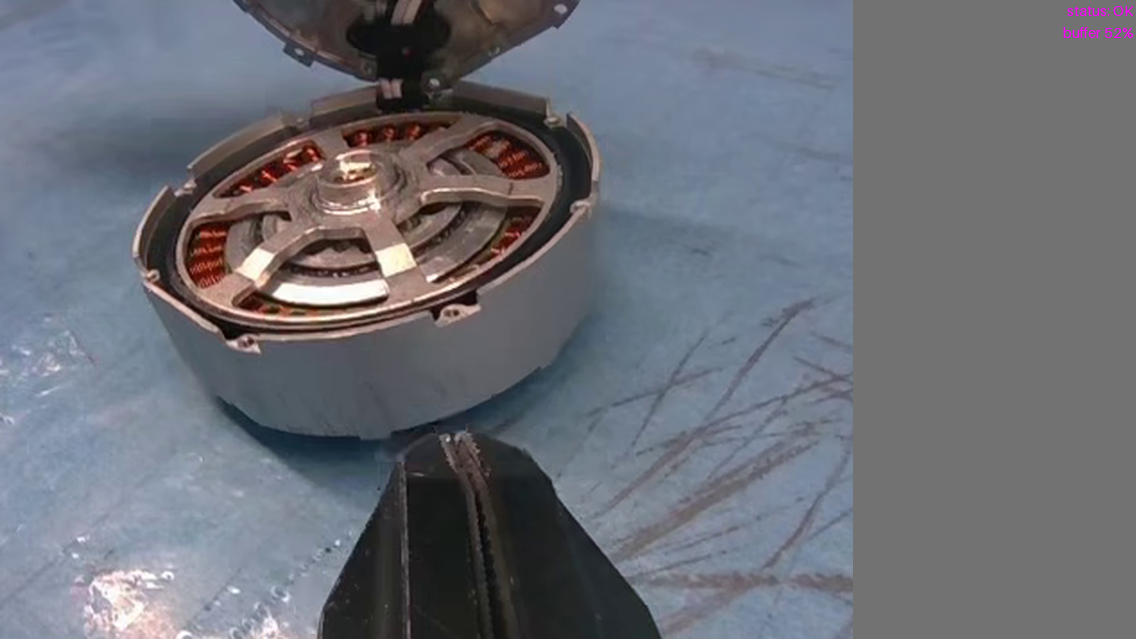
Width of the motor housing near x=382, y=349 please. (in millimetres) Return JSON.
{"answer_mm": 91}
